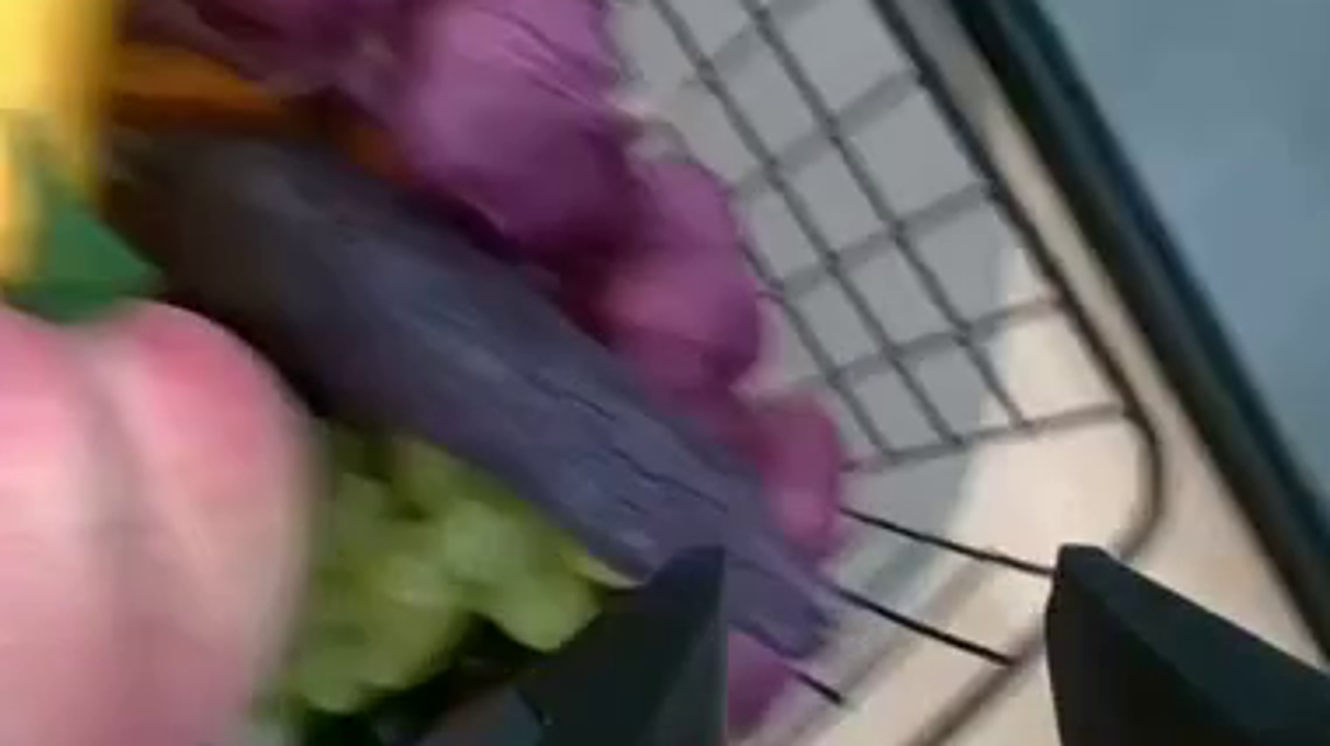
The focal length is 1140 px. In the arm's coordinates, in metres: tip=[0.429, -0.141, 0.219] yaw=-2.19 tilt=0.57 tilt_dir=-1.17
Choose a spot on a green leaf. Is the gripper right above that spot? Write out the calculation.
Green leaf: at (89, 274)
Where the gripper would land: (571, 555)
Offset right in the picture ≈ -0.091 m
Offset up in the picture ≈ 0.043 m
Picture right, in the arm's axes = (cos(yaw), sin(yaw)) = (cos(-2.19), sin(-2.19)) = (-0.580, -0.814)
Picture up, in the arm's axes = (-sin(yaw), cos(yaw)) = (0.814, -0.580)
Move = offset right * picture right + offset up * picture up = -0.091 * (-0.580, -0.814) + 0.043 * (0.814, -0.580) = (0.088, 0.049) m
Goal = tip + move = (0.429, -0.141) + (0.088, 0.049) = (0.517, -0.092) m
Length of the move = sqrt(0.088^2 + 0.049^2) = 0.101 m
Lined up (within 0.02 m)? 0.101 >= 0.02, so no
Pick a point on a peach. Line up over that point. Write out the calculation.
Peach: at (8, 541)
Where the gripper would land: (571, 555)
Offset right in the picture ≈ -0.094 m
Offset up in the picture ≈ 0.004 m
Picture right, in the arm's axes = (cos(yaw), sin(yaw)) = (cos(-2.19), sin(-2.19)) = (-0.580, -0.814)
Picture up, in the arm's axes = (-sin(yaw), cos(yaw)) = (0.814, -0.580)
Move = offset right * picture right + offset up * picture up = -0.094 * (-0.580, -0.814) + 0.004 * (0.814, -0.580) = (0.058, 0.074) m
Goal = tip + move = (0.429, -0.141) + (0.058, 0.074) = (0.487, -0.067) m
Length of the move = sqrt(0.058^2 + 0.074^2) = 0.094 m
Lined up before the move (within 0.02 m)? 0.094 >= 0.02, so no
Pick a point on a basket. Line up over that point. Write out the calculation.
Basket: at (810, 85)
Where the gripper would land: (571, 555)
Offset right in the picture ≈ 0.070 m
Offset up in the picture ≈ 0.145 m
Picture right, in the arm's axes = (cos(yaw), sin(yaw)) = (cos(-2.19), sin(-2.19)) = (-0.580, -0.814)
Picture up, in the arm's axes = (-sin(yaw), cos(yaw)) = (0.814, -0.580)
Move = offset right * picture right + offset up * picture up = 0.070 * (-0.580, -0.814) + 0.145 * (0.814, -0.580) = (0.077, -0.141) m
Goal = tip + move = (0.429, -0.141) + (0.077, -0.141) = (0.506, -0.282) m
Length of the move = sqrt(0.077^2 + (-0.141)^2) = 0.161 m
Lined up before the move (within 0.02 m)? 0.161 >= 0.02, so no
